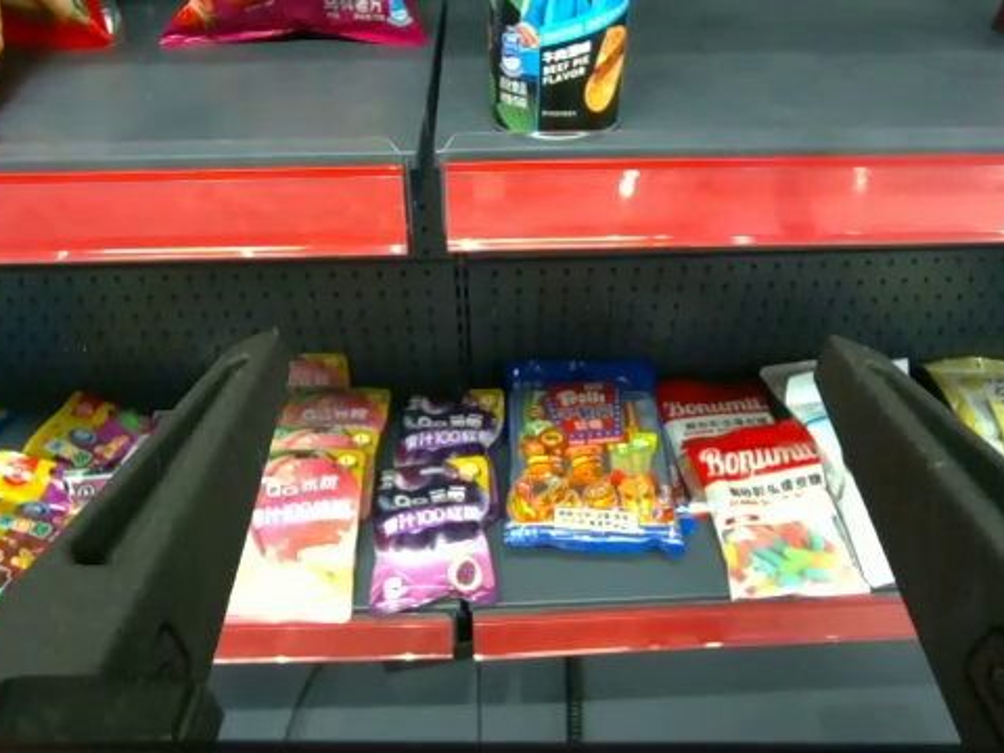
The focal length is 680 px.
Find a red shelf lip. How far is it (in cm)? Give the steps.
Position in the image: (913, 199)
Opposite edges: (810, 157), (811, 245)
Apparent size = √((811 − 810)² + (245 − 157)²) = 88 px
Physical size ≈ 3.9 cm
Distance from the camera = focal length × physical size ÷ apparent size = 680 × 3.9 ÷ 88 = 30.1 cm
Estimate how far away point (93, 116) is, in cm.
34.6
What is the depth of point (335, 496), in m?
0.625
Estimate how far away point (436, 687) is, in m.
0.920
